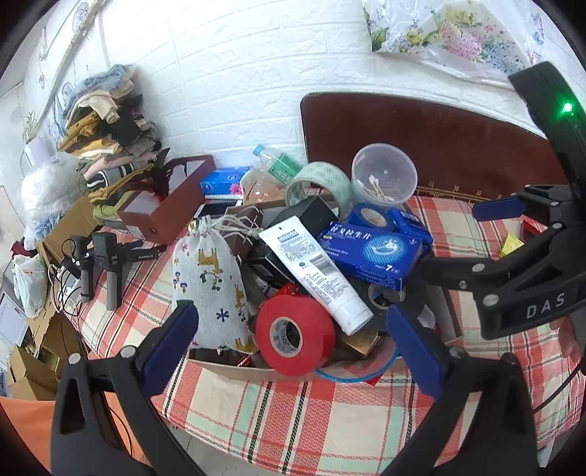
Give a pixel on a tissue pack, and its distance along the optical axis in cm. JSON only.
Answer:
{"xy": [223, 183], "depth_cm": 56.4}

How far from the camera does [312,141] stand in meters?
0.501

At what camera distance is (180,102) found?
1.627 ft

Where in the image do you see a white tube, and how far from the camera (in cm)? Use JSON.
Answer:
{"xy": [317, 269], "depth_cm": 19.0}

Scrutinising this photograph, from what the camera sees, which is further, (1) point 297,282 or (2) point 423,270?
(1) point 297,282

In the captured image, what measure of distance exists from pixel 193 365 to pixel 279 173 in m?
0.463

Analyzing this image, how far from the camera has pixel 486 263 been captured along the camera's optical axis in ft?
0.258

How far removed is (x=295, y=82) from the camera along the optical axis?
0.415m

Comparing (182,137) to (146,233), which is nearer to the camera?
(146,233)

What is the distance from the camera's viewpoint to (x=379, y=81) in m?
0.364

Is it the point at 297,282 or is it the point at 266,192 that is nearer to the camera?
the point at 297,282

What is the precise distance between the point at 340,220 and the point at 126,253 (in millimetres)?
445

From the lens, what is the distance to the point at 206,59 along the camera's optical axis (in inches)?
15.45

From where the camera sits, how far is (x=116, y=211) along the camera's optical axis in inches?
18.98

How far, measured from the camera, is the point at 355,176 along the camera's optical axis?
10.75 inches

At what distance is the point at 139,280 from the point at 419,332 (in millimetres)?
559

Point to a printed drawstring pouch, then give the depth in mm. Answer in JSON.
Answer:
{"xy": [212, 289], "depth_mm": 193}

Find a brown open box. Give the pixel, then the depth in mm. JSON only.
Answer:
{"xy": [165, 209], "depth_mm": 474}

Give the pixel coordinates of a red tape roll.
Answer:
(295, 335)

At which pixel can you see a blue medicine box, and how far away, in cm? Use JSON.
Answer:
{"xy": [370, 256], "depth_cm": 19.0}

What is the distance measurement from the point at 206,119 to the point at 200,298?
1.763ft

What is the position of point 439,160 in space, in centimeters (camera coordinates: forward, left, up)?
(42.1, -33.9, 18.5)

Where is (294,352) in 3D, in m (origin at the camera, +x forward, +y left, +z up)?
(0.170, -0.001, -0.093)
